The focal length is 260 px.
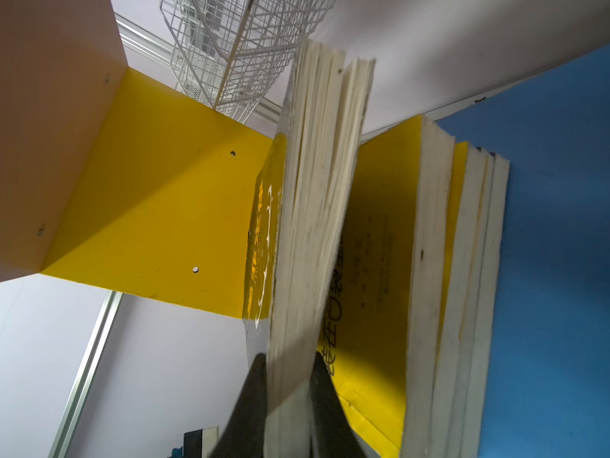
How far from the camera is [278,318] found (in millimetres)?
75

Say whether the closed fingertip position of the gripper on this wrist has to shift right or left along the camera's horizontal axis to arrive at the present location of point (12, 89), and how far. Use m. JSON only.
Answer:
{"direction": "left", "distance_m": 0.141}

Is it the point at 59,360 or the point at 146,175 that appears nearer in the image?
the point at 146,175

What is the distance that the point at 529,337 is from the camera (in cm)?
12.7

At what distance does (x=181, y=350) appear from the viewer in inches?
23.61

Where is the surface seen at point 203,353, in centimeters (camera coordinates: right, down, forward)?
(-25.2, 28.5, 61.9)

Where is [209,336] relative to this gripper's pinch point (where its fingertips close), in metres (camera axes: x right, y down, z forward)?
(-0.228, 0.198, 0.525)

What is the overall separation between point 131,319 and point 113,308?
0.048 metres

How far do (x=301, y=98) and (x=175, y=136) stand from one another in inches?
9.68

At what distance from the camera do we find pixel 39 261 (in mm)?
200

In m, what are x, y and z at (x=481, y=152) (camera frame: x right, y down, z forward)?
(0.089, -0.037, 0.137)

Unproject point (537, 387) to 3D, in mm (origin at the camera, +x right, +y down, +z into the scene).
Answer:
(99, 64, 120)

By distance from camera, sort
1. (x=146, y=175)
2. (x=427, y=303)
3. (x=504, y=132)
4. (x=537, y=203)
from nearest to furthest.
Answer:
(x=427, y=303) → (x=537, y=203) → (x=504, y=132) → (x=146, y=175)

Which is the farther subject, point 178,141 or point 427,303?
point 178,141

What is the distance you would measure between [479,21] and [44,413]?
0.959m

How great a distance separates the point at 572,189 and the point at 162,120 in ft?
1.039

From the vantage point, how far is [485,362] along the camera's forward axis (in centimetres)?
13.6

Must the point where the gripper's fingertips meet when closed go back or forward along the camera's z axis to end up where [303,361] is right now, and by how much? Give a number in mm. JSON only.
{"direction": "back", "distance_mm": 17}

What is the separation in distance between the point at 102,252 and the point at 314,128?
0.845ft

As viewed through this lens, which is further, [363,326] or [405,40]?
[405,40]

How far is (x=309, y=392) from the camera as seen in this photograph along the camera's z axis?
0.078 m

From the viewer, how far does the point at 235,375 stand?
655 millimetres

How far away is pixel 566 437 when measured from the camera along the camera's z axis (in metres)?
0.110

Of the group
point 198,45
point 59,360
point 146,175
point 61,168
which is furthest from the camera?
point 59,360

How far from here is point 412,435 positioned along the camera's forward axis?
108 mm

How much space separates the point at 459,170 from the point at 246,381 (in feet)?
0.411

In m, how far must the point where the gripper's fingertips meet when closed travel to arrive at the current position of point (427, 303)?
0.066
